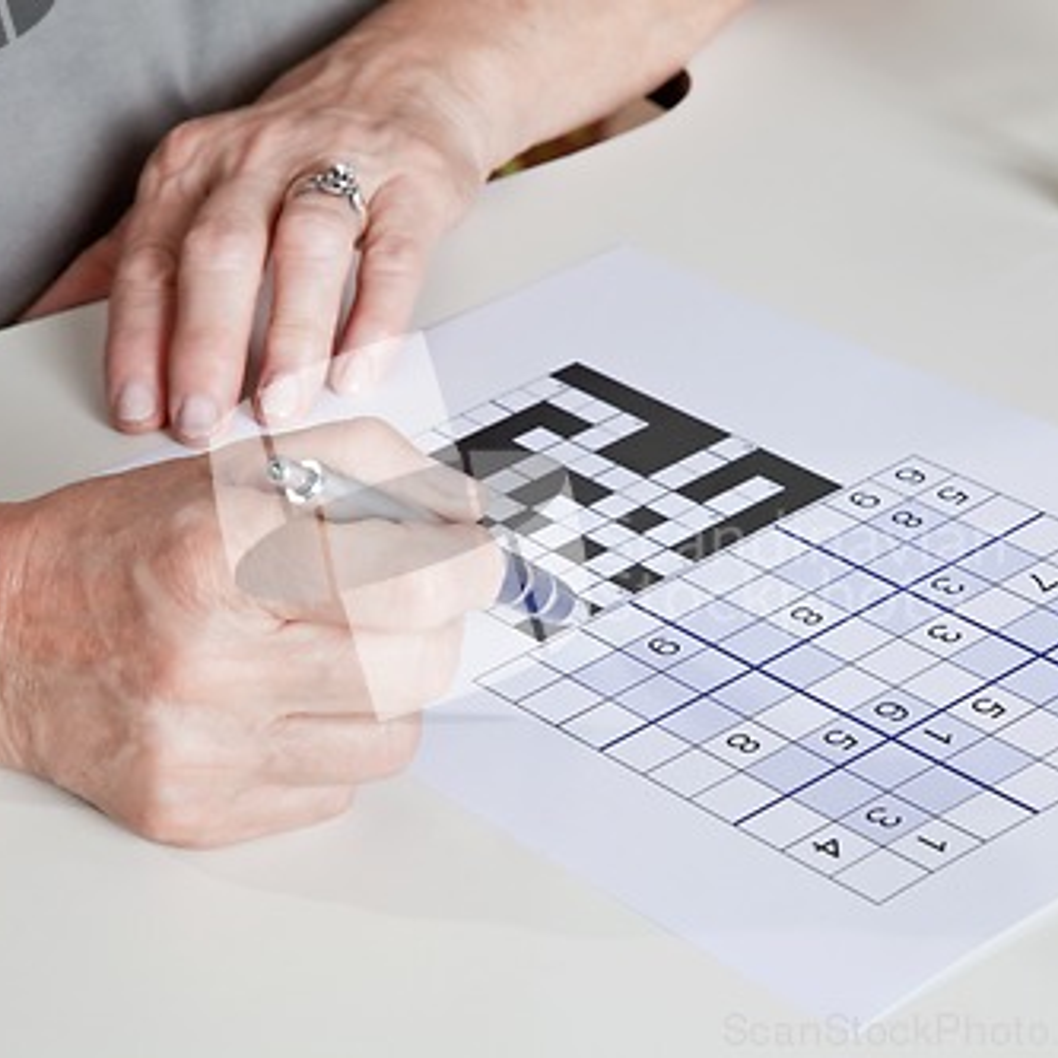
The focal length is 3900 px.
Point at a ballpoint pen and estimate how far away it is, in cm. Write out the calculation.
Position in the image: (389, 506)
Edge pixels: (268, 462), (576, 611)
Size in the image = √((576 − 268)² + (611 − 462)²) = 342 px
True size ≈ 8.3 cm
Depth = focal length × true size / size in the image = 3900 × 8.3 / 342 = 94.6 cm
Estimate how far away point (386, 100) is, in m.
1.165
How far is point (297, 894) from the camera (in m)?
0.868
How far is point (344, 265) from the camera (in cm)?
108.6
